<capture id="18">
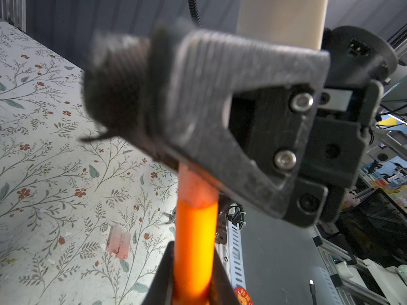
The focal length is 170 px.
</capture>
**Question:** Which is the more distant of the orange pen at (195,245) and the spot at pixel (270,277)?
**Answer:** The spot at pixel (270,277)

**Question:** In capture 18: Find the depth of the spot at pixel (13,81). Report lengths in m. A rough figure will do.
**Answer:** 0.35 meters

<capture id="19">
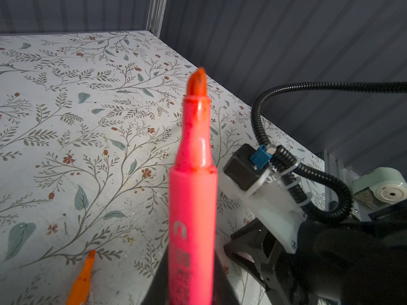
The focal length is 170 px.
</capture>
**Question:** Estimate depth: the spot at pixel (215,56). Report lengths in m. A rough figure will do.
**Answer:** 0.60 meters

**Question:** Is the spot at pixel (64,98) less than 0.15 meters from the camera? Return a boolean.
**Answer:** False

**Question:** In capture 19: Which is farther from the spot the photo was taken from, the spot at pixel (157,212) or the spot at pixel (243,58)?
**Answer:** The spot at pixel (243,58)

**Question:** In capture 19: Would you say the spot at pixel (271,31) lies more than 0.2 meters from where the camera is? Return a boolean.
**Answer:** True

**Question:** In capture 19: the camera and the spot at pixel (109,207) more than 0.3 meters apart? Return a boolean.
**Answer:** False

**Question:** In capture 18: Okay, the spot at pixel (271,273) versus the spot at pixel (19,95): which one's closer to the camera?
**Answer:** The spot at pixel (19,95)

